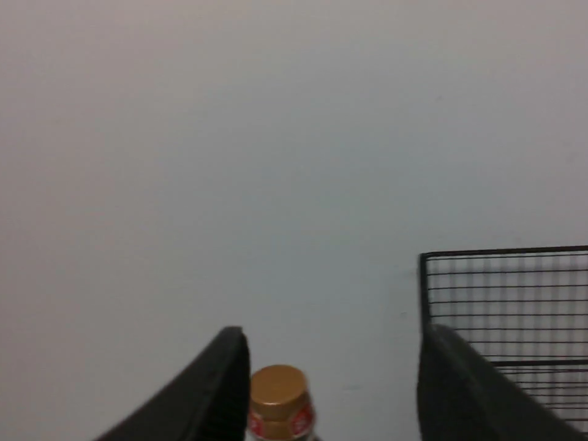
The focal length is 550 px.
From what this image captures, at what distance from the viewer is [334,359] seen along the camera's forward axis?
0.508 m

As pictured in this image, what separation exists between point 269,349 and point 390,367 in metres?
0.112

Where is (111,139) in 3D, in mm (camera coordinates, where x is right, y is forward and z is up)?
(-146, 453, 64)

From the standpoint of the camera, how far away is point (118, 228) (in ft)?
1.575

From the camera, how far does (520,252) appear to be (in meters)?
0.444

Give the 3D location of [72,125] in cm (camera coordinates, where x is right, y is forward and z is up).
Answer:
(-17.5, 45.1, 7.5)

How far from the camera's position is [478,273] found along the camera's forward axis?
1.520ft

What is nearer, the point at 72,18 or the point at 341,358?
the point at 72,18

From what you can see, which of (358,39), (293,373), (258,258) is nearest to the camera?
(293,373)

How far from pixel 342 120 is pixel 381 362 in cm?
22.6

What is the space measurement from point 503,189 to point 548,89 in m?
0.082

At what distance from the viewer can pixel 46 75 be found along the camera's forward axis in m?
0.440

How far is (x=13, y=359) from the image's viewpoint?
54.1 cm

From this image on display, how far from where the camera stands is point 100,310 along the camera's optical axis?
51.1 cm

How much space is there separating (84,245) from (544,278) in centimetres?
39.6

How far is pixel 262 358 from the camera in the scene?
51.4 centimetres

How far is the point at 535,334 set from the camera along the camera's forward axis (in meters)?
0.479

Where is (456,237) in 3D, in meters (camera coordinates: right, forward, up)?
(0.135, 0.456, -0.014)

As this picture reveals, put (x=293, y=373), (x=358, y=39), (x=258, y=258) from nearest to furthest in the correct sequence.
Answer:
1. (x=293, y=373)
2. (x=358, y=39)
3. (x=258, y=258)

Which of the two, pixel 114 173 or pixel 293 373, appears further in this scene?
pixel 114 173

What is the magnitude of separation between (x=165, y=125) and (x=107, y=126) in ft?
0.151

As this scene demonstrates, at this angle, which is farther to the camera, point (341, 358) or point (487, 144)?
point (341, 358)

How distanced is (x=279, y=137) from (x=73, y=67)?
0.541 feet
